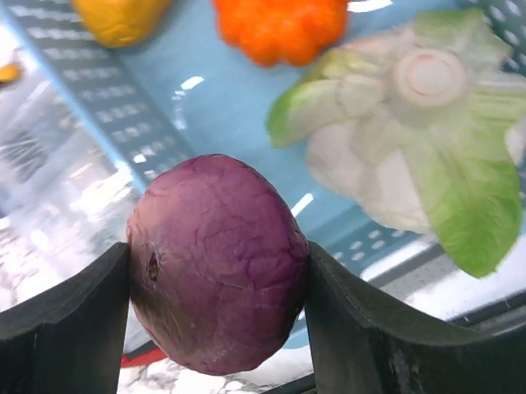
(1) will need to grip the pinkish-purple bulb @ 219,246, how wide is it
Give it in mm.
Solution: Maybe 57 millimetres.
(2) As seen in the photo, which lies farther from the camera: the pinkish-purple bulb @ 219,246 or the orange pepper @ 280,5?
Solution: The orange pepper, by depth.
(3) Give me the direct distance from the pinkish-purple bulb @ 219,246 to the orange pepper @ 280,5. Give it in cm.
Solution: About 15.2 centimetres.
